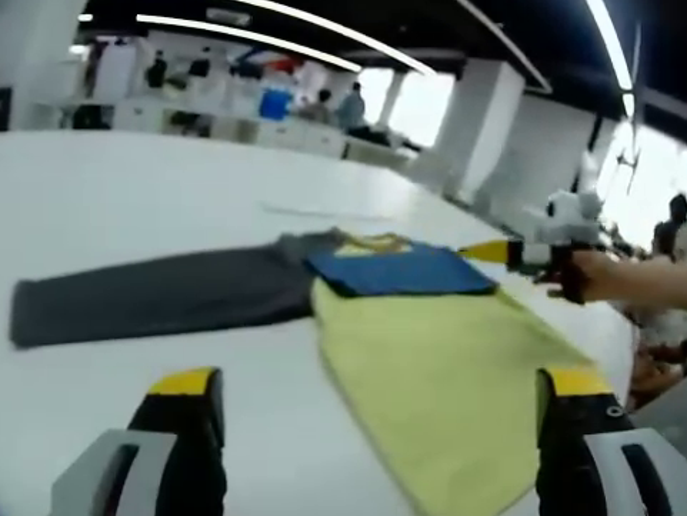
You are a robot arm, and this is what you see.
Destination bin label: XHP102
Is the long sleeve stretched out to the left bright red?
No, it's dark grey.
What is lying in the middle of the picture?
A long-sleeved shirt.
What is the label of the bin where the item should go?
XHP102
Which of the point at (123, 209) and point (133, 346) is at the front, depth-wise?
point (133, 346)
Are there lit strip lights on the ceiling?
Yes, several lit strip lights run along the ceiling.
